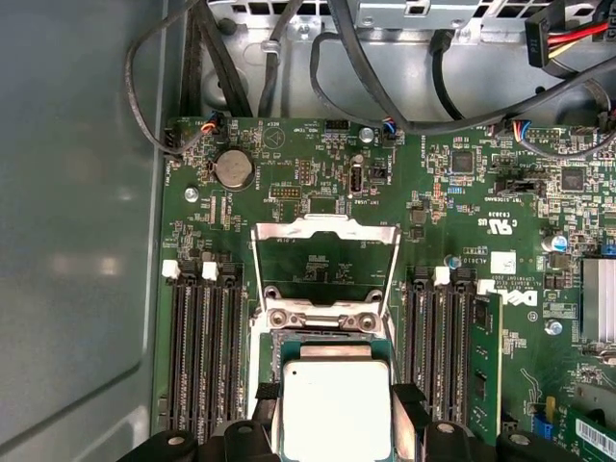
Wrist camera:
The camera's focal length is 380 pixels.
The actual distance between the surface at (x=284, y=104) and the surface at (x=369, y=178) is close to 7 cm.
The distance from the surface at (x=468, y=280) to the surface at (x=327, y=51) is 15 cm.
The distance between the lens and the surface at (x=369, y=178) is 20 cm.
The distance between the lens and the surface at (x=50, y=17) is 13 cm.
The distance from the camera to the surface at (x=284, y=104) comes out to 22 cm.
